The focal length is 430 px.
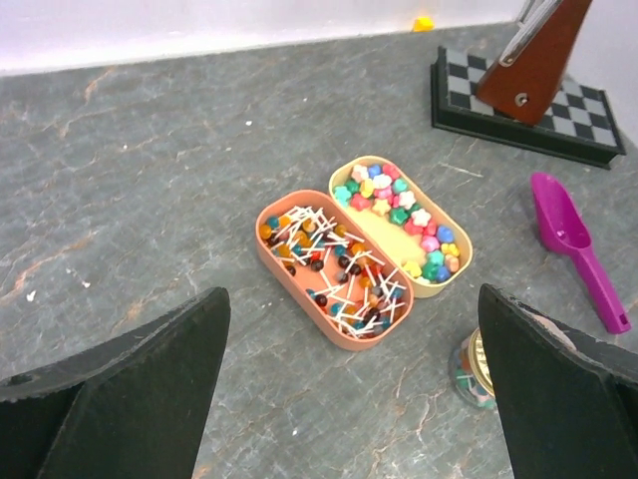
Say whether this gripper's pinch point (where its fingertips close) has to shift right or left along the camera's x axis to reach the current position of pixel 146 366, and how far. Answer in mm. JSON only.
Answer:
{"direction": "left", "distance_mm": 48}

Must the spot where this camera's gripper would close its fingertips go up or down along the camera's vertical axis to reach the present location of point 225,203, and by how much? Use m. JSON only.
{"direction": "up", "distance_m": 0.063}

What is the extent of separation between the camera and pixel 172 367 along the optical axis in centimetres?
10.6

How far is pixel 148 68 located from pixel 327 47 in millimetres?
281

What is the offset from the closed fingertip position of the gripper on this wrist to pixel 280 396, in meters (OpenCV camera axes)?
(-0.048, 0.134, 0.276)

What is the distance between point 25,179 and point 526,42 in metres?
0.644

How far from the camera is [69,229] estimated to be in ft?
1.596

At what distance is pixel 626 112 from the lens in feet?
2.420

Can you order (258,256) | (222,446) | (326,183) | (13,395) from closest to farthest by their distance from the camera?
1. (13,395)
2. (222,446)
3. (258,256)
4. (326,183)

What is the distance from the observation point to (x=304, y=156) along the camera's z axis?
587 mm

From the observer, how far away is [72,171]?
0.525 meters

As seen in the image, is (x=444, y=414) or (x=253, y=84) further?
(x=253, y=84)

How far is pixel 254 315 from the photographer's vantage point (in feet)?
1.520

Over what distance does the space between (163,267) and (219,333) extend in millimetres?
363

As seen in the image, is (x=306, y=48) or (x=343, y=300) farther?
(x=306, y=48)

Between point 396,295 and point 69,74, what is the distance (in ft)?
1.706

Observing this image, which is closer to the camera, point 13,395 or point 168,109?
point 13,395

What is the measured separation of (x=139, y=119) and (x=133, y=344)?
549mm

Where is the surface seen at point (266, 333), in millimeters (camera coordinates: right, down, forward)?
(-53, 98, 455)

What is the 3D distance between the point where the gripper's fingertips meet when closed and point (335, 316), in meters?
0.314

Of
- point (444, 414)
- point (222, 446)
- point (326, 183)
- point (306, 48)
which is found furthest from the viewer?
point (306, 48)

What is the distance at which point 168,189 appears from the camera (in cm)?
53.0

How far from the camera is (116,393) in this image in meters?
0.083

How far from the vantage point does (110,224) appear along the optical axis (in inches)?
19.52

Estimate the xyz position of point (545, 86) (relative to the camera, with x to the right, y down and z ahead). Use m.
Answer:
(0.324, -0.218, 0.586)

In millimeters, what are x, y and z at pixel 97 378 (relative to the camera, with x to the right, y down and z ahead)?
(-39, 24, 79)

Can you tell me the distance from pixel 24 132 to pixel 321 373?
17.85 inches
